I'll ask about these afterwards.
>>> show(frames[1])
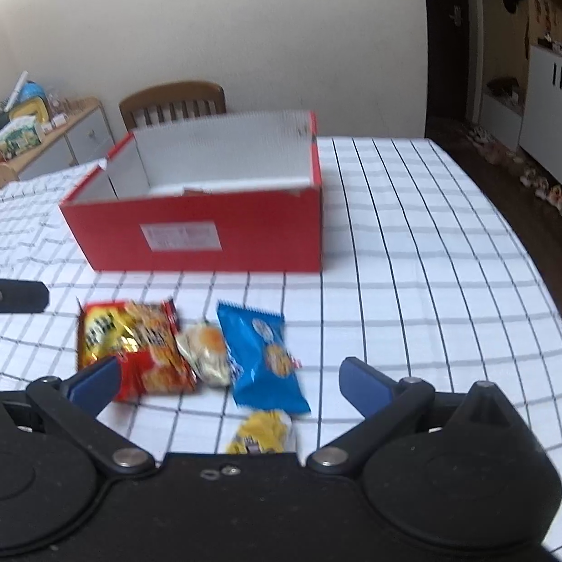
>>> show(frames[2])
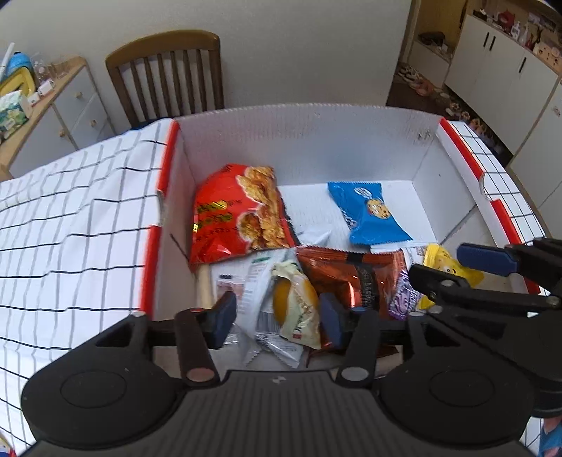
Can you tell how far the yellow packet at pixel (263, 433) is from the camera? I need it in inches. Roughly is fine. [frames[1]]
8
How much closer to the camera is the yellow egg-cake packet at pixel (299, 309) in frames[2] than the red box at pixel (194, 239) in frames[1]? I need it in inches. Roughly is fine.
7
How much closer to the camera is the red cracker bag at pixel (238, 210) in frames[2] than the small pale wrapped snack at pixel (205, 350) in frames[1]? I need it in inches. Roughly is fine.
2
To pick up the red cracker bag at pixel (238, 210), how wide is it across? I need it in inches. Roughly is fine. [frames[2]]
3
